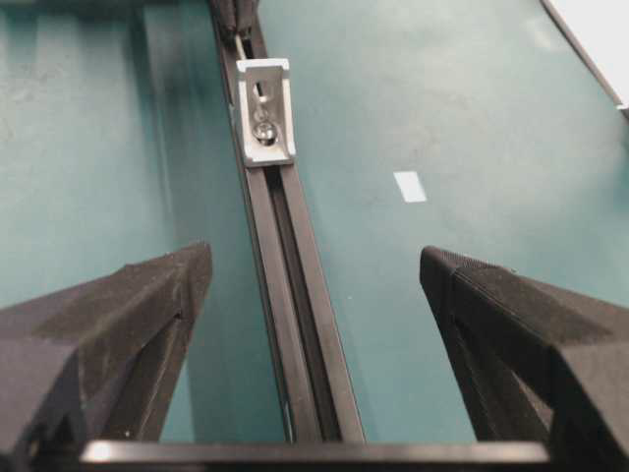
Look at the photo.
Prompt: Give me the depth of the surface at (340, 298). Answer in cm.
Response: 24.2 centimetres

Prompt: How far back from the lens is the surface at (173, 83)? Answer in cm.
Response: 30.3 centimetres

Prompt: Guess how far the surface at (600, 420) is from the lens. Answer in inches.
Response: 3.4 inches

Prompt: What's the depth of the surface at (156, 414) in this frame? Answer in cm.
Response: 12.6 centimetres

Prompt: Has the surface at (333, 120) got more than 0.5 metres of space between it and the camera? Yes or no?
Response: no

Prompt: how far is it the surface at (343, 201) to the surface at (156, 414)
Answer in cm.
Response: 16.2 centimetres

